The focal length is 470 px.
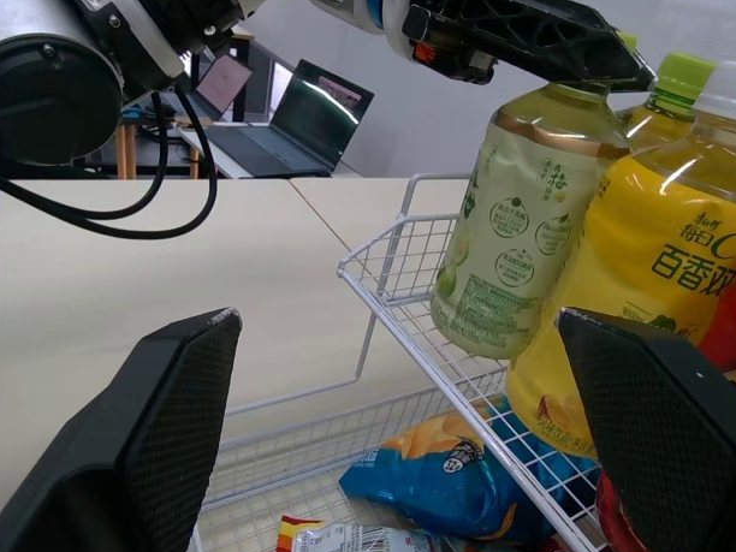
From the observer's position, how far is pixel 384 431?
36.7 centimetres

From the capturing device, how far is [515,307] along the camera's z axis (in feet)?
0.76

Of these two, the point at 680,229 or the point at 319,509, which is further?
the point at 319,509

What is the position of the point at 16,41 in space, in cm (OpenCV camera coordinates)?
(-14.8, -9.9, 19.4)

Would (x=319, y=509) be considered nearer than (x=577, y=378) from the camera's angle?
No

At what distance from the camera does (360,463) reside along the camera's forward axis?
0.31m

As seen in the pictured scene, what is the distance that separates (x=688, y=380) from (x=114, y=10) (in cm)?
26.7

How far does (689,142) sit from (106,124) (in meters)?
0.26

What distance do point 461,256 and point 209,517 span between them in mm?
226

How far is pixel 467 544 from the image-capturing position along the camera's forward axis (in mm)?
278

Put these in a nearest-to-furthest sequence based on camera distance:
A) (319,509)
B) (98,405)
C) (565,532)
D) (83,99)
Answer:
(98,405) → (565,532) → (83,99) → (319,509)

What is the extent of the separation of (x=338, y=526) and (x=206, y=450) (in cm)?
22.5

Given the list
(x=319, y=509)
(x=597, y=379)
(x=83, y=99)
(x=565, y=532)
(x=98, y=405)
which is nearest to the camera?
(x=98, y=405)

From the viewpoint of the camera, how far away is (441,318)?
10.28 inches

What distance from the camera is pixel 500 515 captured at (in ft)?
0.78

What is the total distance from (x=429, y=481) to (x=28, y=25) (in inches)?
11.28

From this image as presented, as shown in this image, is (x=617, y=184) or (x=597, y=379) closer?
(x=597, y=379)

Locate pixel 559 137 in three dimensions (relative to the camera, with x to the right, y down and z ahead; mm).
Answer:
(81, -58, 198)

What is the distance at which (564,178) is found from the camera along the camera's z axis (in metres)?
0.20

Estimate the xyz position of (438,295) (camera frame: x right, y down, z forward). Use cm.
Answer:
(4.0, 1.1, 26.6)

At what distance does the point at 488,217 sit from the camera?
227 millimetres

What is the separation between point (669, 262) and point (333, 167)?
1.04 m

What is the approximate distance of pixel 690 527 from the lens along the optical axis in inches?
2.51
